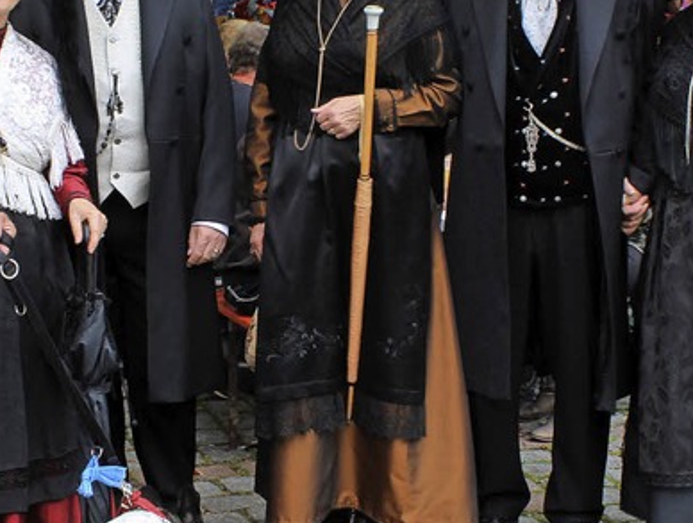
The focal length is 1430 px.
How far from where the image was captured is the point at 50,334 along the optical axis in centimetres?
364

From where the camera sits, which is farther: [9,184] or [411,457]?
[411,457]

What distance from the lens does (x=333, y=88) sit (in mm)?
4090

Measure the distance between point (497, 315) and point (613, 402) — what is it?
0.42 m

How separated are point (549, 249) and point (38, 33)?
159 centimetres

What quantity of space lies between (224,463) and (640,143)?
6.75 feet

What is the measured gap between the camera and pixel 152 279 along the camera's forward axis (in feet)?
13.1

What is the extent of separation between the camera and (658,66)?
411cm

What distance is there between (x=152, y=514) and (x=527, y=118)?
156 centimetres

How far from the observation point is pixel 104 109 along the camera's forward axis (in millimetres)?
3911

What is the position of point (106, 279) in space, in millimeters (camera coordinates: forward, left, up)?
(4039, 681, -51)

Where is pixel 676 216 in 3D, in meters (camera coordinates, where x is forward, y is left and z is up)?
(4.07, -0.93, 0.13)

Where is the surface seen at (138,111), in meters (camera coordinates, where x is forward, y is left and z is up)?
(3.95, 0.58, 0.42)

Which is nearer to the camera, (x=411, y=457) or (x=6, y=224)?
(x=6, y=224)

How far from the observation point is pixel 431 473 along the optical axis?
4.24 meters

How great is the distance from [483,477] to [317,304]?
756 mm

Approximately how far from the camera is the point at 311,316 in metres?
4.14

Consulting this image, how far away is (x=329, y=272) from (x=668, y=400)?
1.02 m

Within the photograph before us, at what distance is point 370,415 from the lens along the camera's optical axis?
421cm

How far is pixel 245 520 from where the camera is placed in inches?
183
